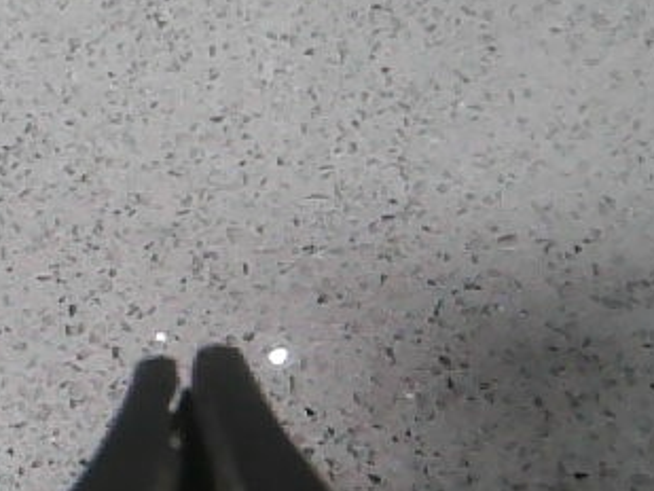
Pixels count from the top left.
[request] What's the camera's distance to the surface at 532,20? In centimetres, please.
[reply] About 27.8 centimetres.
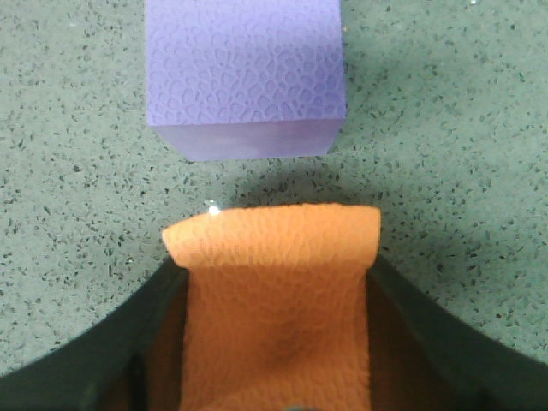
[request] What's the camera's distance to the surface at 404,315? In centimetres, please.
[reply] About 8.3 centimetres.
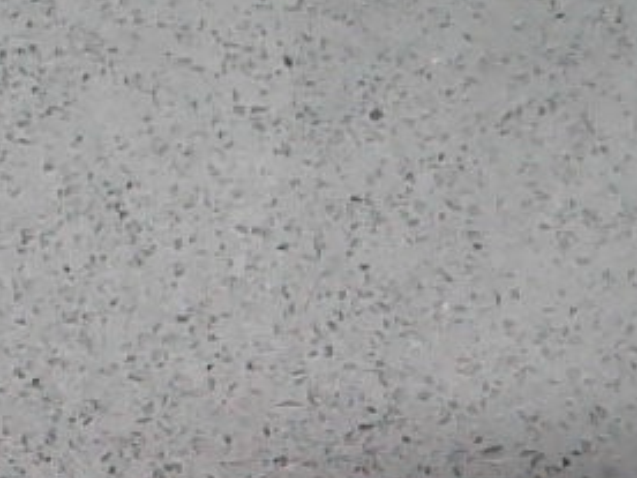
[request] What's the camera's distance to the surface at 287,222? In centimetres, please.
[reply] About 27.9 centimetres.
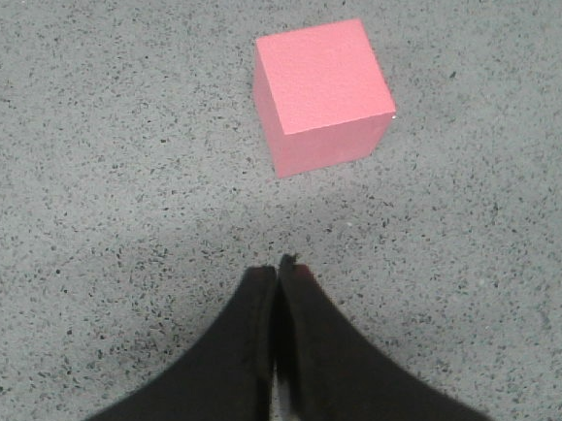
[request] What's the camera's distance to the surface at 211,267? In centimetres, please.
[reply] About 26.6 centimetres.
